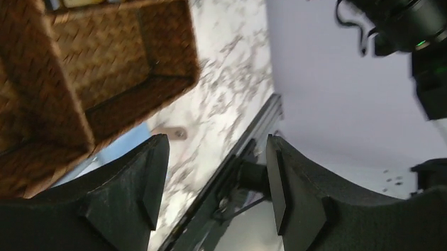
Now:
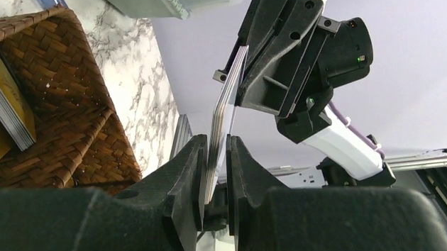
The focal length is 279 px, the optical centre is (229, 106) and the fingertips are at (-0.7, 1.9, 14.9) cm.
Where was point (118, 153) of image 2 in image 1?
[184, 45]
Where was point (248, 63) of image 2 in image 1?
out of view
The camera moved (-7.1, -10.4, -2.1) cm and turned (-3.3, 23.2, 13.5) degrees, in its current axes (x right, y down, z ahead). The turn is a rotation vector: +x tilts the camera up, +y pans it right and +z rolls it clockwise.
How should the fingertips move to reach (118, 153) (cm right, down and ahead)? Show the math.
In image 1: (184, 45)
Lens distortion: small
Corrected for the turn = (184, 45) rotated by (3.3, -23.2, -13.5) degrees = (32, 45)
Parallax in y = 45 - 153 = -108 px
Pixels from centre = 45 - 106 = -61 px
Depth = (focal length · move down - pixels from centre · move ahead) / parallax = (279 · (-10.4) - (-61) · (-2.1)) / (-108) = (-2901.6 - 128.1) / (-108) = -3029.7 / (-108) = 28.1 cm
Right of the camera = (x - centre x) · depth / focal length = (118 - 229) · 28.1 / 279 = -11.2 cm
Down from the camera = (y - centre y) · depth / focal length = (153 - 106) · 28.1 / 279 = 4.7 cm
From the fingertips = (right, down, depth) - fingertips = (-11.2, 4.7, 28.1) - (-0.7, 1.9, 14.9) = (-10.5, 2.8, 13.2) cm
Would the fingertips close on that exact spot? no
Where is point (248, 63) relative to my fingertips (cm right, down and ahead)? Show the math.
In image 1: out of view, so can't triangulate
Estimated depth ≈ 18.6 cm
Right of the camera = (x - centre x) · depth / focal length = (248 - 229) · 18.6 / 279 = 1.3 cm
Down from the camera = (y - centre y) · depth / focal length = (63 - 106) · 18.6 / 279 = -2.9 cm
From the fingertips = (right, down, depth) - fingertips = (1.3, -2.9, 18.6) - (-0.7, 1.9, 14.9) = (2.0, -4.8, 3.7) cm
Would the fingertips close on that exact spot? no
